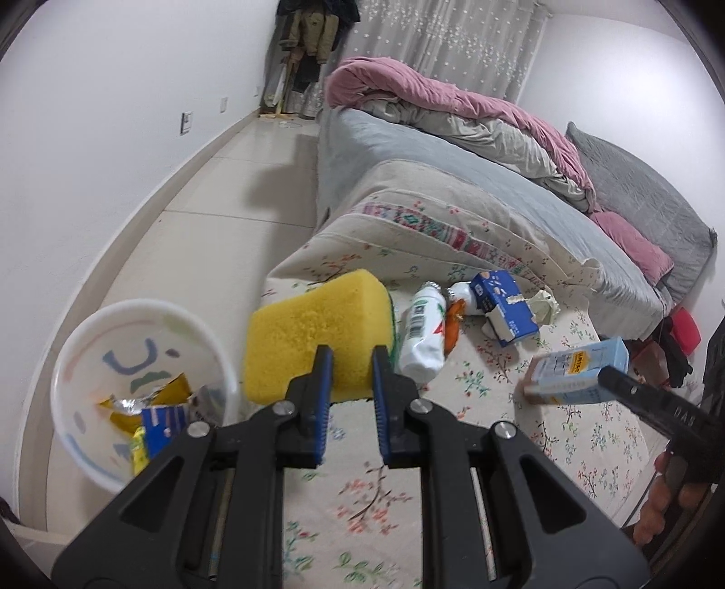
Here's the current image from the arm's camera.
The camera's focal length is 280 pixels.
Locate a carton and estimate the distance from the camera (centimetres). 580,371, 18.6 centimeters
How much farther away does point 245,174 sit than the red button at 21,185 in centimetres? can't see any red button
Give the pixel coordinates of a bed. 430,159
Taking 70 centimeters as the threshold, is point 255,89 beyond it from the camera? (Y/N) Y
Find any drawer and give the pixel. no drawer visible
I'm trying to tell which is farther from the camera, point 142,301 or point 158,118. point 158,118
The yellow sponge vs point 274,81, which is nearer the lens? the yellow sponge
